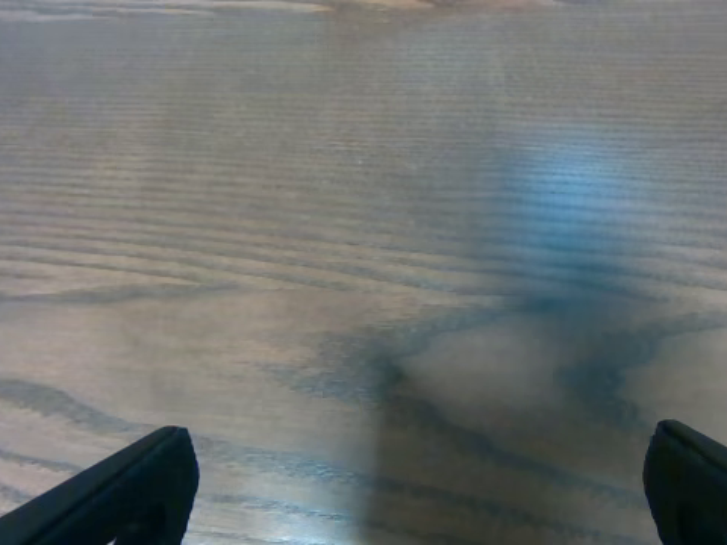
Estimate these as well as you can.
Report the depth value at the spot at pixel (647, 403). Tell me briefly.

That's 17.4 centimetres.

Report the depth value at the spot at pixel (724, 439). Tell me briefly.

That's 16.5 centimetres.

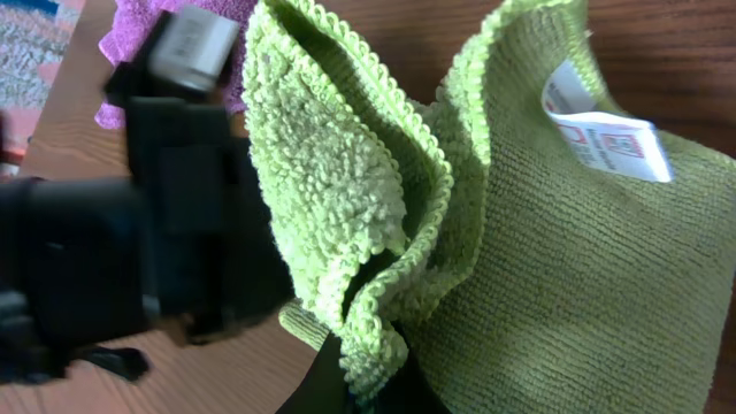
Report the depth value at the spot at pixel (598, 20). Tell me briefly.

That's 16.0 centimetres.

Report the depth value at the spot at pixel (205, 205). Tell me briefly.

That's 10.4 centimetres.

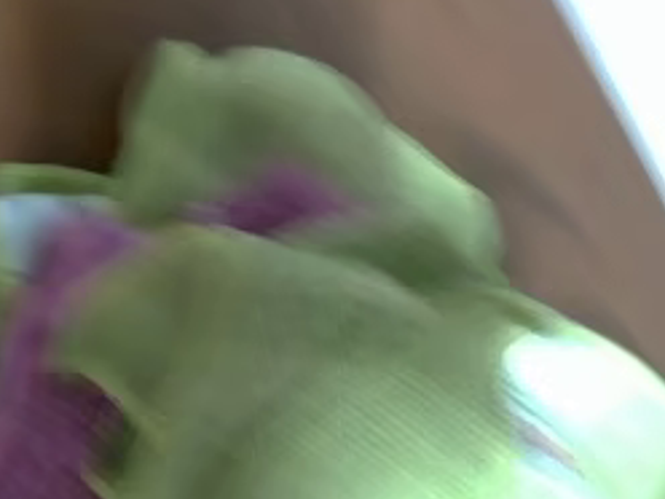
Report the depth value at the spot at pixel (79, 288). Tell me briefly.

That's 18.6 centimetres.

Report the depth value at the spot at pixel (130, 256). Tell me briefly.

That's 18.7 centimetres.

